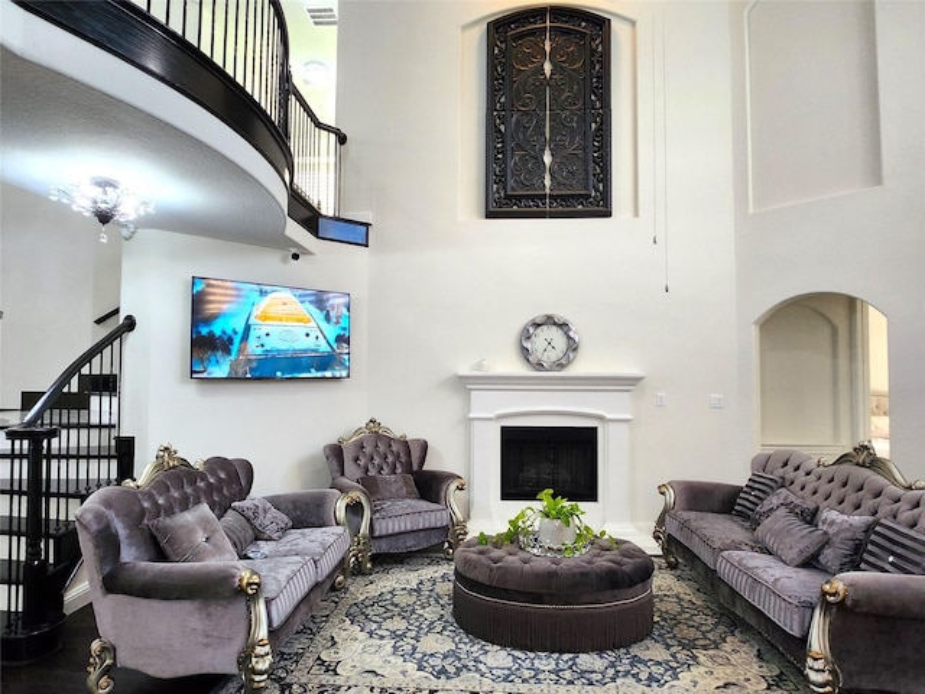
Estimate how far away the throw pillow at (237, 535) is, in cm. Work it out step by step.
Edges: (227, 510), (248, 547)
True span ≈ 26.2 cm
Span in pixels = sqrt((248 - 227)^2 + (547 - 510)^2) = 43 px
Focal length ≈ 580 px
Depth = focal length * true span / span in pixels = 580 * 26.2 / 43 = 353.4 cm
